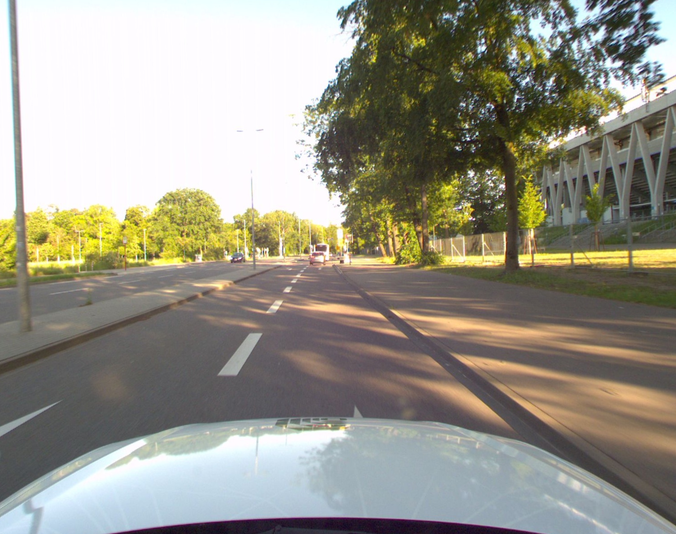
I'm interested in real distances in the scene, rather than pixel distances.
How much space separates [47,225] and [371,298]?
3579 cm

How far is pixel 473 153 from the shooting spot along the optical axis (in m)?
17.7

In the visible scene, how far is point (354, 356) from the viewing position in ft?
21.3

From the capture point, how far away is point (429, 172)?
1763 centimetres

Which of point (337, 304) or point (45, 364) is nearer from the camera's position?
point (45, 364)

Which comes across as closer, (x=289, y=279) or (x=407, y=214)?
(x=289, y=279)

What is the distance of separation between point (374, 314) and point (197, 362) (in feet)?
17.9

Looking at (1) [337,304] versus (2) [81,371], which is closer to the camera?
(2) [81,371]

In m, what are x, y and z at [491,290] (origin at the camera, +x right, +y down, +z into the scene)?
(4.56, 0.67, 13.61)

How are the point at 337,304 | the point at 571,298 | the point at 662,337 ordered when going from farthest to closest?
1. the point at 337,304
2. the point at 571,298
3. the point at 662,337

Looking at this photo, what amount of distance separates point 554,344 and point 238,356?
4.48 m

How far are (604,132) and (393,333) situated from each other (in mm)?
14055

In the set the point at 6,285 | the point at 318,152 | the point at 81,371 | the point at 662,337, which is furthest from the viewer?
the point at 6,285

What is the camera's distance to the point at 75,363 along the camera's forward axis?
6.03 m

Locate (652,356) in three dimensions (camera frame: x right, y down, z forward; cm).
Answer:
(371, 104, 555)

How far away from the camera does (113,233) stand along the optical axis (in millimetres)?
51464

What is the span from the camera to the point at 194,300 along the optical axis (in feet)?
46.2

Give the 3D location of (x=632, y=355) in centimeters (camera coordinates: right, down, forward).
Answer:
(355, 105, 567)

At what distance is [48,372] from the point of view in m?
5.53

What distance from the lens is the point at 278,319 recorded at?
391 inches

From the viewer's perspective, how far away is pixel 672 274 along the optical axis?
1424 cm

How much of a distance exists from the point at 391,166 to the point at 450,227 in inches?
2071

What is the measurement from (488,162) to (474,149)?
1226 mm
